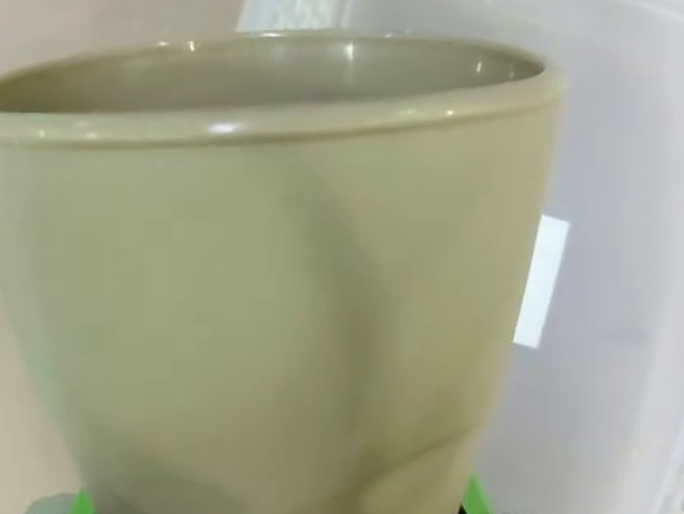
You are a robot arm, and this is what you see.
> Estimate depth: the cup at <260, 314>. Give it in centimeters. A rough figure will do. Leave out the unit.
6
> How far away from the viewer does point <95, 421> sit? Give it in centimeters. A rough figure will do. Leave out the unit.
7
> Now find how far point <608, 173> is from point <572, 314>. Give it in centimeters. A rough figure will do. Leave out the unit.
6
> What's the range from the camera to point <144, 342>? Give it in centimeters. A rough figure will do. Leave out the unit.
6
> How much farther than point <149, 300> is point <608, 173> from the camera? Give it in centimeters. A rough figure will do. Leave out the unit.
18
> Tell me the distance from the viewpoint to point <572, 314>. Give it in centimeters. A rough figure will do. Leave out the unit.
23
> What's the as-the-crow-flies distance from the cup at <260, 314> to point <277, 446>? Give it in centimeters. A rough figure will do. Leave out the unit.
2
> Point <277, 446> — depth? Give it in centimeters. A rough figure will do. Leave out the unit.
7
